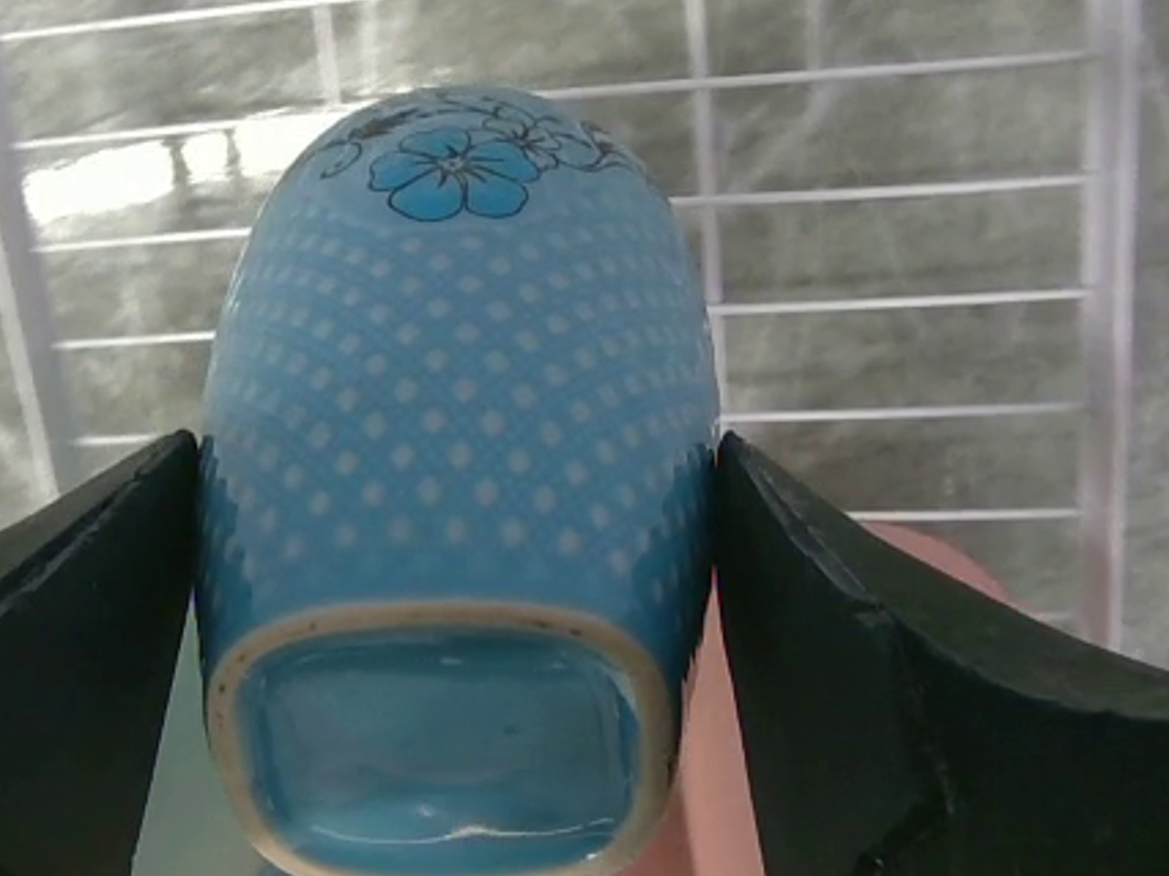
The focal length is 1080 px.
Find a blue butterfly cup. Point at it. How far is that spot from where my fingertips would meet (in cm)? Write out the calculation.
Where the fingertips would meet: pixel (452, 467), depth ≈ 14.9 cm
Blue butterfly cup: pixel (461, 406), depth ≈ 12.0 cm
Ahead = object depth − fingertip depth = 12.0 − 14.9 = -2.9 cm
Right of the fingertips ≈ 0.2 cm
Down from the fingertips ≈ -1.0 cm
Total distance = √(ahead² + right² + down²) = √((-2.9)² + 0.2² + (-1.0)²) = 3.1 cm
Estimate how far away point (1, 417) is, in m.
0.341
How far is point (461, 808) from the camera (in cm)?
11.9
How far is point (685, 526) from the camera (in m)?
0.127
